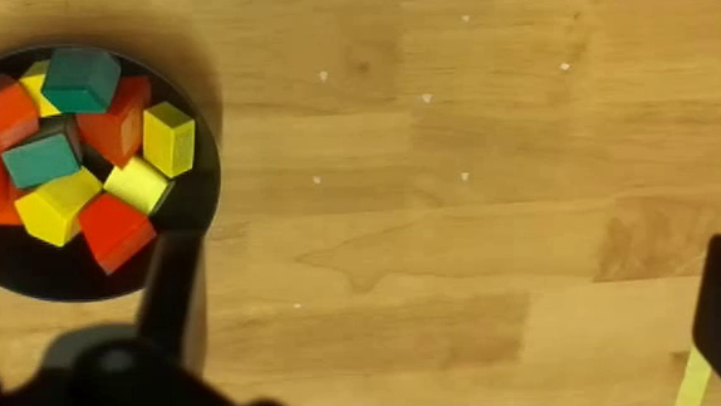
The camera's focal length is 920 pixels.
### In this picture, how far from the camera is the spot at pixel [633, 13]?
roughly 61.2 centimetres

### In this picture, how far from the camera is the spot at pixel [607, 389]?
roughly 78.3 centimetres

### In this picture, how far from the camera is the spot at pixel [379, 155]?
roughly 62.9 centimetres

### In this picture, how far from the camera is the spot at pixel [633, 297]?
roughly 73.6 centimetres

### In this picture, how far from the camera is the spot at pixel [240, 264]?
roughly 65.2 centimetres

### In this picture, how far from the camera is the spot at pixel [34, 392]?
roughly 11.3 centimetres

